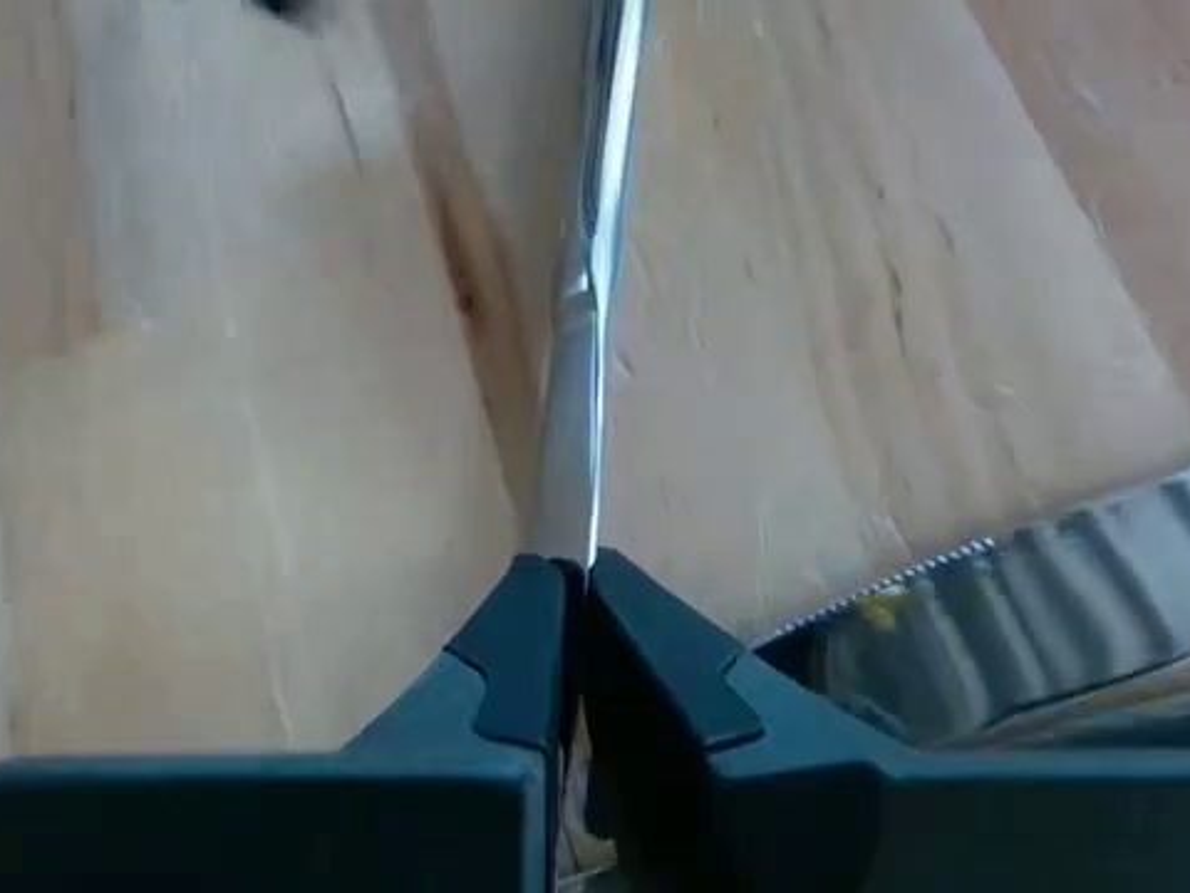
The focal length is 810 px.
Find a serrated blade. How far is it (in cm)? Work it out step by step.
Location: (1094, 584)
Endpoints: (1040, 520), (1096, 685)
Apparent size = √((1096 - 1040)² + (685 - 520)²) = 174 px
Physical size ≈ 2.0 cm
Depth = focal length · physical size / apparent size = 810 · 2.0 / 174 = 9.3 cm
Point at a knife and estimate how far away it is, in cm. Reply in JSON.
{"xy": [571, 497], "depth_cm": 11.2}
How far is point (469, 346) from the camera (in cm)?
11.9
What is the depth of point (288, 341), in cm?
12.6
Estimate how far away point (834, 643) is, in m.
0.100
